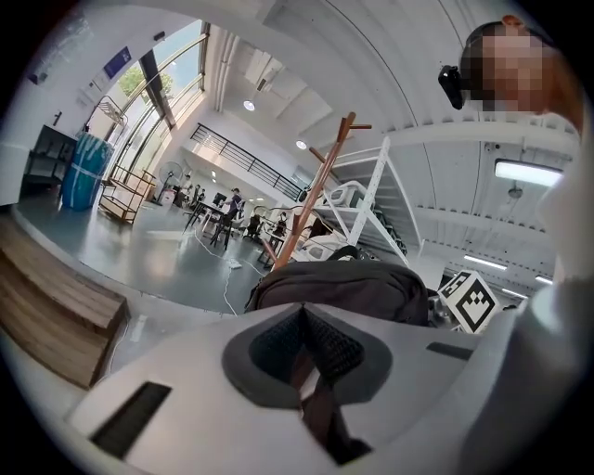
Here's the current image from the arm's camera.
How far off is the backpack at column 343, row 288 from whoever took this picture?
Looks like 20 cm.
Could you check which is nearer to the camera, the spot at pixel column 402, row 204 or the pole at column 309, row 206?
The pole at column 309, row 206 is nearer the lens.
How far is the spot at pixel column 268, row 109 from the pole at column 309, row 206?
~634 cm
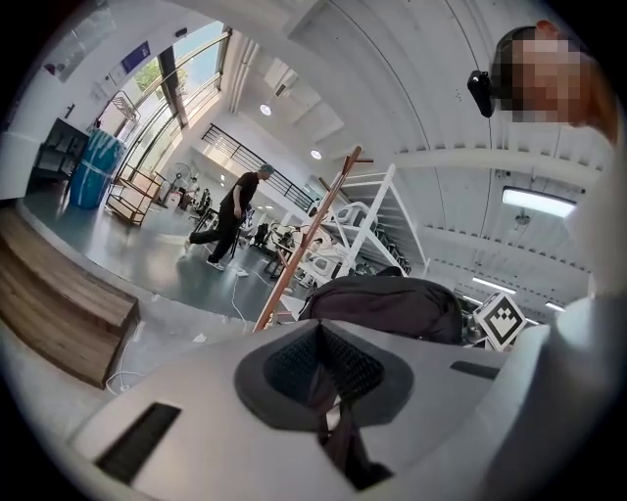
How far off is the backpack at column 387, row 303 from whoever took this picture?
Looks like 24 cm.
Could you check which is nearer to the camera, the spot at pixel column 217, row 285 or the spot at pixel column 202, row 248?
The spot at pixel column 217, row 285 is nearer the lens.
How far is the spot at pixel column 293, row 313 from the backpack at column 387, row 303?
~99 cm
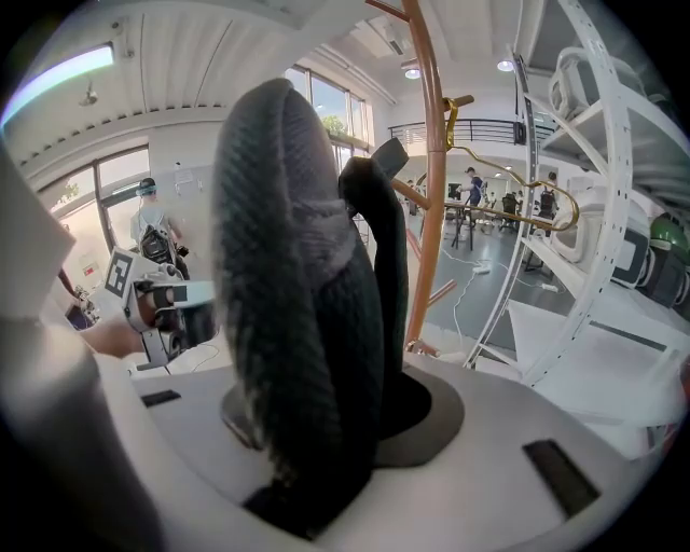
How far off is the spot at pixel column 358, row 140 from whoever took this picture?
Looks like 447 cm.
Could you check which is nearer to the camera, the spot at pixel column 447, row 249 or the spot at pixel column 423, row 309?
The spot at pixel column 423, row 309 is nearer the lens.
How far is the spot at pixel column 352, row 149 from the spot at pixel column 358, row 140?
~51 cm
